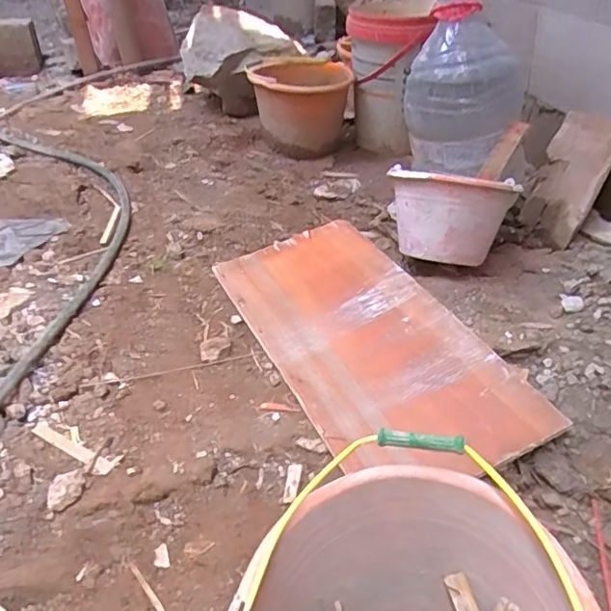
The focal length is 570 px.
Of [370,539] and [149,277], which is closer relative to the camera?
[370,539]

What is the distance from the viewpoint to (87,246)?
142.0 cm

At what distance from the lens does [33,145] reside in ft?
5.953

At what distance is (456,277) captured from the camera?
1.152 m

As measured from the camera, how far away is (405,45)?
1448mm

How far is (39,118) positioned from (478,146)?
172.1 cm

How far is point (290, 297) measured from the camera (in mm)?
1080

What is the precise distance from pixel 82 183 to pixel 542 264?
1.230 metres

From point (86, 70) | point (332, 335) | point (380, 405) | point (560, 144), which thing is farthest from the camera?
point (86, 70)

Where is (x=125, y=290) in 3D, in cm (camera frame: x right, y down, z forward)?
(-38.3, -3.2, 122.1)

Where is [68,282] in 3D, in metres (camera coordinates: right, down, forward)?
(-0.523, -0.050, 1.266)

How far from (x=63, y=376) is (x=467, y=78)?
38.83 inches

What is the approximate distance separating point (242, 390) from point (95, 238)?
2.359 ft

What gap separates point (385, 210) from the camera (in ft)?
4.642

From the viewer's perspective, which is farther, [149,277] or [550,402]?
[149,277]

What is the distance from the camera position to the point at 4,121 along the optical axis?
215.6cm

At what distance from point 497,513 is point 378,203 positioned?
1.034 meters

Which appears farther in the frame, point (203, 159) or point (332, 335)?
point (203, 159)

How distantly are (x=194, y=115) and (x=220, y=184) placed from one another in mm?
513

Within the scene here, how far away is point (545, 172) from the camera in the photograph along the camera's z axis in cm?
132.2

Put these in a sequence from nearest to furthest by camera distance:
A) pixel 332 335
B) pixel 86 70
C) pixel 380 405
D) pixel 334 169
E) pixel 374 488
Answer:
pixel 374 488 → pixel 380 405 → pixel 332 335 → pixel 334 169 → pixel 86 70

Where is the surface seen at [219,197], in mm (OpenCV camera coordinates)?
(-225, -283, 1495)

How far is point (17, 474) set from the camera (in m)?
0.844
